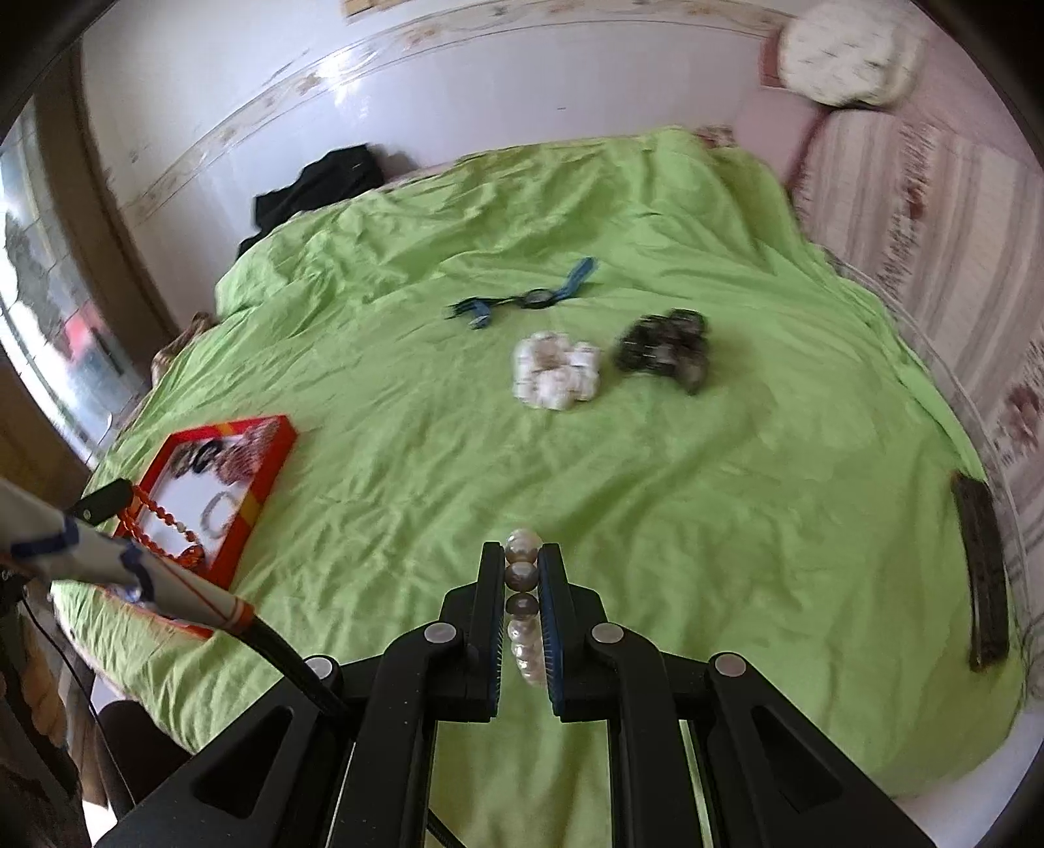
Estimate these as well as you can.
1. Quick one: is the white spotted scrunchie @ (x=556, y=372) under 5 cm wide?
no
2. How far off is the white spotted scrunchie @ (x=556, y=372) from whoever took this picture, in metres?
Its depth is about 0.366 m.
